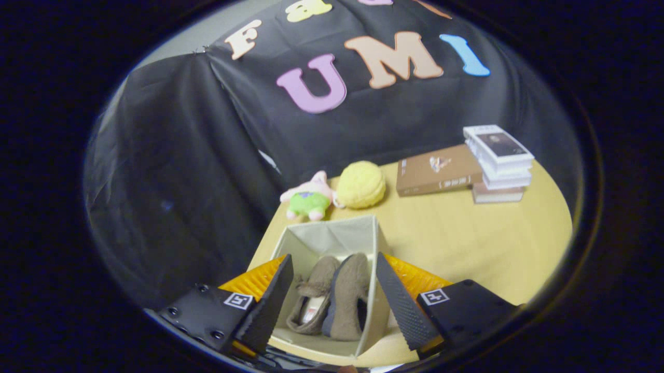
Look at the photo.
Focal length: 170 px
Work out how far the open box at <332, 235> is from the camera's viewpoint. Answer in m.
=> 0.339 m.
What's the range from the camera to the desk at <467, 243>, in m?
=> 0.300 m.
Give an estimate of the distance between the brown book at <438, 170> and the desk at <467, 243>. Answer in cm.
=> 27.6 cm.
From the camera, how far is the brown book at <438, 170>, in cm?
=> 46.5 cm.
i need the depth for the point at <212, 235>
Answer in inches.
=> 22.5 in.
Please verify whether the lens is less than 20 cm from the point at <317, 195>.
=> Nope.
